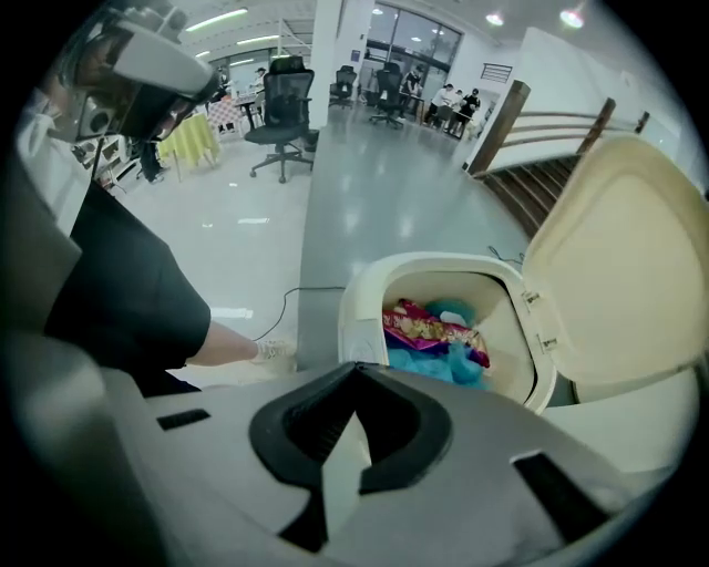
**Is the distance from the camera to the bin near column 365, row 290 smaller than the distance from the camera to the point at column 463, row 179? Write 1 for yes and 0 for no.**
1

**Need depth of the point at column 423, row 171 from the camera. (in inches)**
Approx. 54.1 inches

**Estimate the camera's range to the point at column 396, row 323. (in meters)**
Approx. 0.238 meters

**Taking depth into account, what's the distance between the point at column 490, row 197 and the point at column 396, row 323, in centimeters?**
Approx. 207.8 centimeters

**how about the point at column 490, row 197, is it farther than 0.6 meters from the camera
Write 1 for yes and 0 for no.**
1

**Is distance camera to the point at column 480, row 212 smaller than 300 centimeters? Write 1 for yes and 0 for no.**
1

